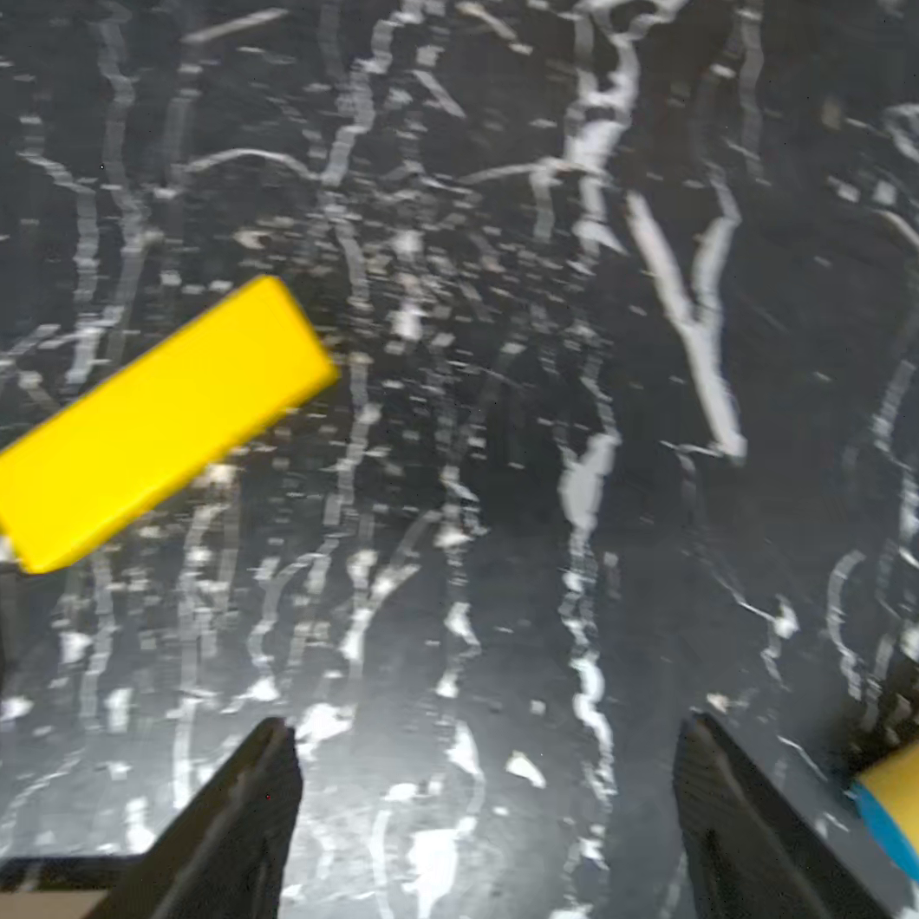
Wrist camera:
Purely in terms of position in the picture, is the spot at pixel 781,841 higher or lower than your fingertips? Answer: lower
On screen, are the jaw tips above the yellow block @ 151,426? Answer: no
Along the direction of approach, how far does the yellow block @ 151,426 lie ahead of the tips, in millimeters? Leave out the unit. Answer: 71
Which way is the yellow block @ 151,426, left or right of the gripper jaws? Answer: left
